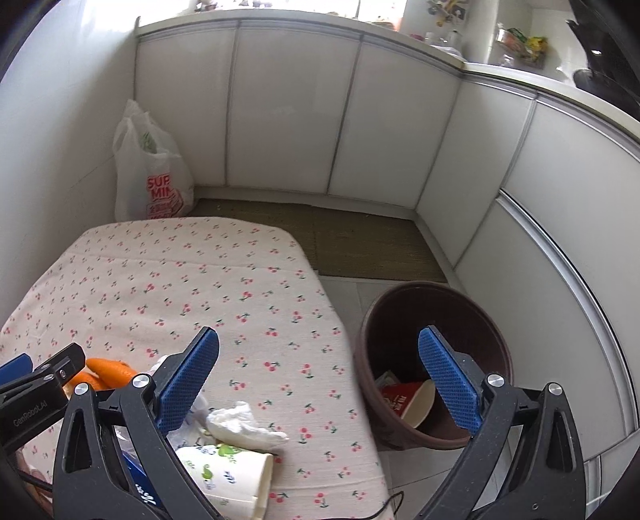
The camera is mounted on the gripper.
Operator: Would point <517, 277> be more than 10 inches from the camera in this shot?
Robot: yes
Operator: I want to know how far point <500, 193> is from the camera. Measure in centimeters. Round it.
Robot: about 53 centimeters
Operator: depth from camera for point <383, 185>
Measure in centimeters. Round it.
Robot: about 94 centimeters
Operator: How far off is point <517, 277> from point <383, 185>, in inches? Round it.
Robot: about 25 inches
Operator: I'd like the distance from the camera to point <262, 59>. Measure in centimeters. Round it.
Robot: about 57 centimeters
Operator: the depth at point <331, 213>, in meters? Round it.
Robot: about 1.01 meters
